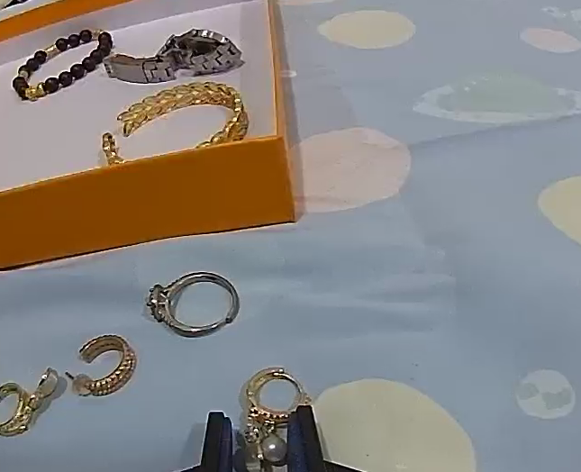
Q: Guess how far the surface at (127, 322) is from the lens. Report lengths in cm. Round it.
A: That's 15 cm.
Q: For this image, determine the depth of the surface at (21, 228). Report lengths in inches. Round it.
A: Approximately 6 in.
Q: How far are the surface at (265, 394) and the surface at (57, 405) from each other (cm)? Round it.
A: It's about 6 cm.
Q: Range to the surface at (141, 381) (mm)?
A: It's 137 mm away.
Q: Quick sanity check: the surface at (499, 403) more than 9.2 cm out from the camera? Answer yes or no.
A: yes
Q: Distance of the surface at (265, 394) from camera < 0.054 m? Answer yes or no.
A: no
